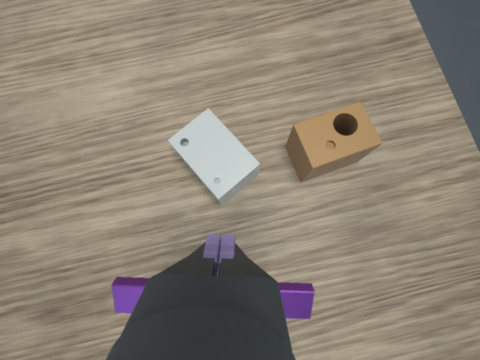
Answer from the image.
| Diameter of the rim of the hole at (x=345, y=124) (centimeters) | 2.1 |
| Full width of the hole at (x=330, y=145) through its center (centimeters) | 0.9 |
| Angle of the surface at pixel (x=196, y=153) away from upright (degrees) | 90 |
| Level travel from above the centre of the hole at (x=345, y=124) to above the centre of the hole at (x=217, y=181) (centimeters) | 12.3 |
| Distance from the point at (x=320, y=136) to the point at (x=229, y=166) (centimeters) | 8.4 |
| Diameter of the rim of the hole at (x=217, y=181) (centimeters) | 0.6 |
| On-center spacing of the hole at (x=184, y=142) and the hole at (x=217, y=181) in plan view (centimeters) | 4.9 |
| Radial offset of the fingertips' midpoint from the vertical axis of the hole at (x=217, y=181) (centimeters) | 5.4 |
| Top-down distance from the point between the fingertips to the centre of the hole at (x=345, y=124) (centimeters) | 14.3 |
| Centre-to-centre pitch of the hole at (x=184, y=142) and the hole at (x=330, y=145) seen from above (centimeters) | 13.1 |
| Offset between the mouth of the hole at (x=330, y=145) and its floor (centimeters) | 0.3 |
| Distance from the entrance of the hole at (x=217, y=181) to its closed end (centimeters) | 0.3 |
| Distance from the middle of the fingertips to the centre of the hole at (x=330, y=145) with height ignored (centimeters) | 11.9 |
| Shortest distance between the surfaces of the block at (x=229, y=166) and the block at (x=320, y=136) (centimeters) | 3.8 |
